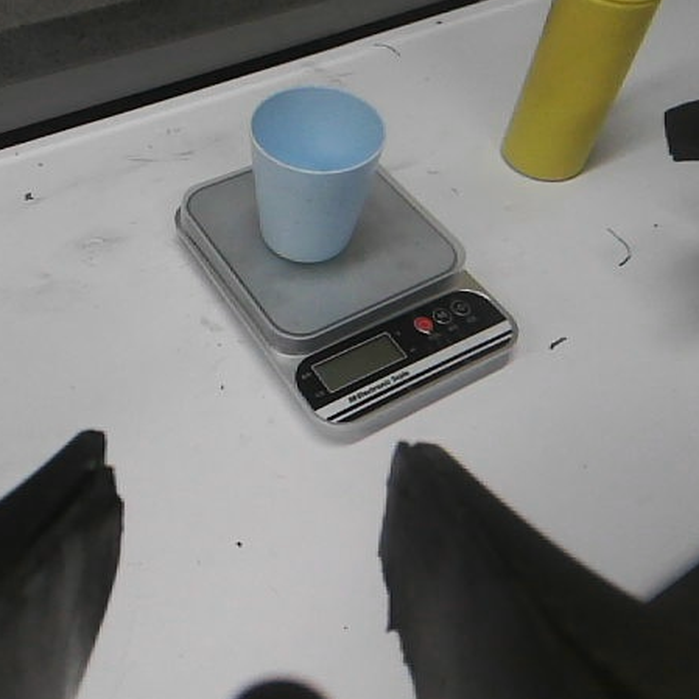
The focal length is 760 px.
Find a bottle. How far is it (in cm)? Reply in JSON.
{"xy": [598, 21], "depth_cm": 48.7}
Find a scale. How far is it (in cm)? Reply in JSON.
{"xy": [380, 329], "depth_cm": 45.8}
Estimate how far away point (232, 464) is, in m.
0.420
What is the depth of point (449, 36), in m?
0.718
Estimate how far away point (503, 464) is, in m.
0.427
